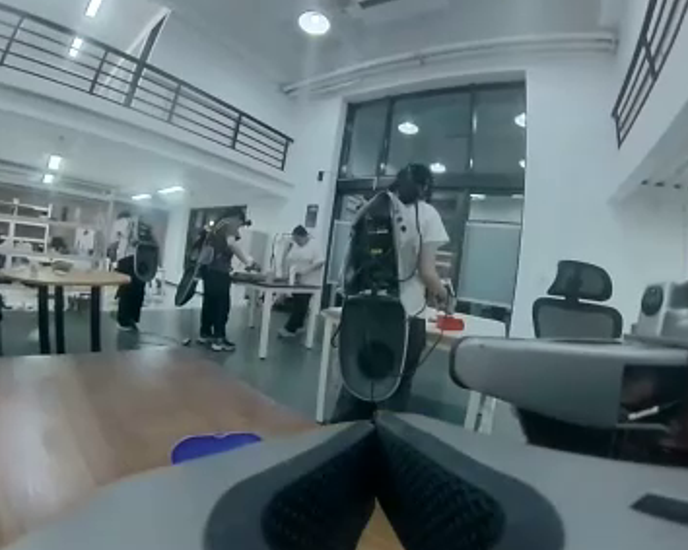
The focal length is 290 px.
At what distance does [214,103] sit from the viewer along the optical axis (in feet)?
17.015

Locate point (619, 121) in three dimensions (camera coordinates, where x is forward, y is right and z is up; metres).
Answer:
(3.010, 4.048, 2.364)

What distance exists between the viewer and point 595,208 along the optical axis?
136.76 inches

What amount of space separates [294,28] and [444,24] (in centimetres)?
297.8

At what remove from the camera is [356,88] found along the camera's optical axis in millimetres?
6013

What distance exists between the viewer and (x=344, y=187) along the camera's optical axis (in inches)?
252.68

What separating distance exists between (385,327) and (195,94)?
5836 millimetres

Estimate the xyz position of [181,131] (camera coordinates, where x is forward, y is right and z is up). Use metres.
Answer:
(4.412, -2.756, 2.395)

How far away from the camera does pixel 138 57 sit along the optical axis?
4039 mm

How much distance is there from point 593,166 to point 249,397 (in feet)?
17.391

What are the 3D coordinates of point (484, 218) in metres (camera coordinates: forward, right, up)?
(4.861, 2.512, 1.029)

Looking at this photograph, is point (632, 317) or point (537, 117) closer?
point (632, 317)

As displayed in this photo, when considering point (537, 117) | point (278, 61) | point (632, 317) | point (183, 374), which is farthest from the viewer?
point (278, 61)

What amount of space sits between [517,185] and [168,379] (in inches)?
217.09

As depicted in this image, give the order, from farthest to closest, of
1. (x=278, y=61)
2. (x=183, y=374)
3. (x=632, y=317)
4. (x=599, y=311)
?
(x=278, y=61) → (x=632, y=317) → (x=599, y=311) → (x=183, y=374)

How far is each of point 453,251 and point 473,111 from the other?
9.372ft

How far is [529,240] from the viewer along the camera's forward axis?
4.069 meters

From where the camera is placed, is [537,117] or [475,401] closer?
[475,401]

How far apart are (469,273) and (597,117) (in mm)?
3454

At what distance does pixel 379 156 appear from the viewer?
612.1 centimetres

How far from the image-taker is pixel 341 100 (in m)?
6.281

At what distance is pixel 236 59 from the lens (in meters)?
5.415

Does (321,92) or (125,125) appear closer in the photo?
(125,125)
